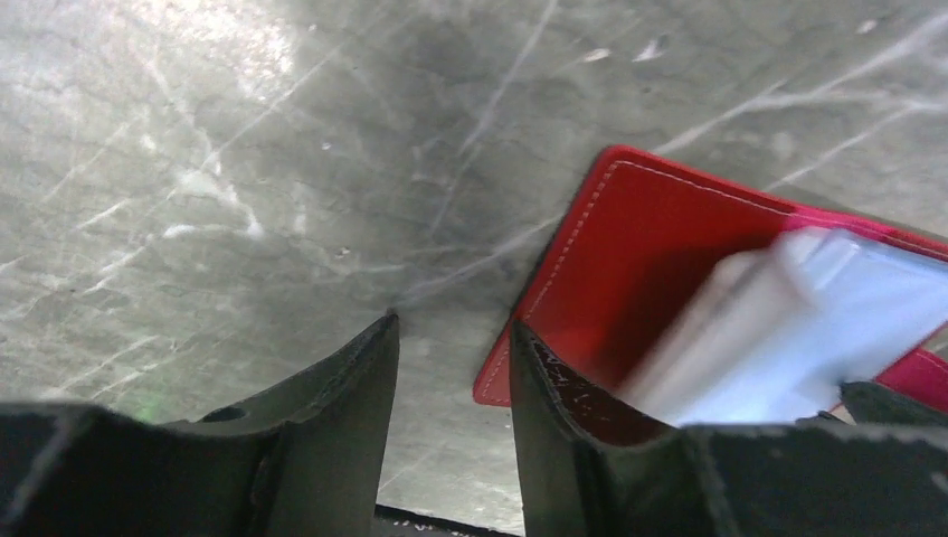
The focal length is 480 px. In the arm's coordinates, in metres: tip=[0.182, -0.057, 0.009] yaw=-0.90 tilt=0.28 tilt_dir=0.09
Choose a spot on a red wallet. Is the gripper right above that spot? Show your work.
Red wallet: pixel (660, 218)
Spot straight below the gripper: (451, 318)
Gap right in the image ≈ 0.059 m
Gap up in the image ≈ 0.035 m
Image right, in the arm's axes = (cos(yaw), sin(yaw)) = (cos(-0.90), sin(-0.90)) = (0.622, -0.783)
Image up, in the arm's axes = (-sin(yaw), cos(yaw)) = (0.783, 0.622)
Move = gap right · image right + gap up · image up = 0.059 · (0.622, -0.783) + 0.035 · (0.783, 0.622) = (0.064, -0.024) m
New position = tip + move = (0.182, -0.057) + (0.064, -0.024) = (0.246, -0.081) m
Length of the move = √(0.064² + (-0.024)²) = 0.068 m
Lined up (within 0.02 m)? 0.068 ≥ 0.02, so no
